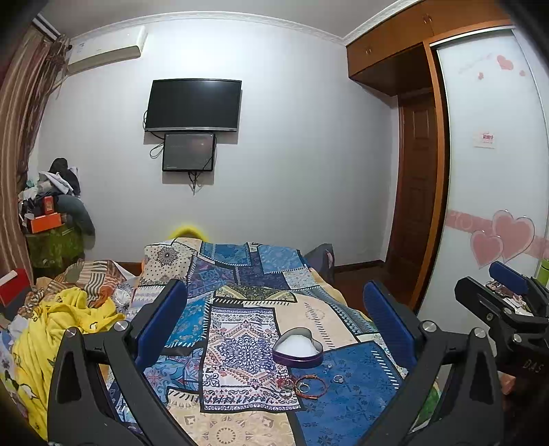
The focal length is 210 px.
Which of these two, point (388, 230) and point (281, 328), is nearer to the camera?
point (281, 328)

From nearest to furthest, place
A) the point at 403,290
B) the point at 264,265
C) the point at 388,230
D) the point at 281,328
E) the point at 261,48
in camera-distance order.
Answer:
the point at 281,328 → the point at 264,265 → the point at 261,48 → the point at 403,290 → the point at 388,230

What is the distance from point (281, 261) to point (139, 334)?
946 mm

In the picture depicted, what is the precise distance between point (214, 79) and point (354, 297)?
2144mm

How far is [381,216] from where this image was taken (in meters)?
2.158

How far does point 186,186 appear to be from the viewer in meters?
1.518

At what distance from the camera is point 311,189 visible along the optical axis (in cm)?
182.4

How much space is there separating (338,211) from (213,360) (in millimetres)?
1830

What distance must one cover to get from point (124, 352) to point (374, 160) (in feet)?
7.587

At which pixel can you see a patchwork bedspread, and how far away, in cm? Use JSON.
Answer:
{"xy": [240, 329], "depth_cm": 44.8}

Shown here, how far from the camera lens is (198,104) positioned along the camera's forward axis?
1.337m

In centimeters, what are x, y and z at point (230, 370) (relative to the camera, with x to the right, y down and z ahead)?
(-8.0, 26.8, 30.4)

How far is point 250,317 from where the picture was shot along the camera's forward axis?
0.499 metres

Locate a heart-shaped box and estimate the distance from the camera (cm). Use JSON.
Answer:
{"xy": [298, 350], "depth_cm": 37.3}

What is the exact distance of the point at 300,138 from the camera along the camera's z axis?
1.697m

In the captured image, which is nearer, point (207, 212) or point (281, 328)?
point (281, 328)

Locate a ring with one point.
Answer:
(338,378)

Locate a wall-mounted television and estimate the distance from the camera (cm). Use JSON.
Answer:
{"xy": [193, 104], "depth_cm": 132.8}

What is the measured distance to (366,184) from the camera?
200.1 centimetres

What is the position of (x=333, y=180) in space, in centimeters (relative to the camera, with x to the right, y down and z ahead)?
(53.3, -37.1, 187.2)

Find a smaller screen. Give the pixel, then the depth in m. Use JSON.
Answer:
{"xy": [189, 152], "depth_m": 1.399}

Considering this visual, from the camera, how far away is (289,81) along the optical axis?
5.098 ft
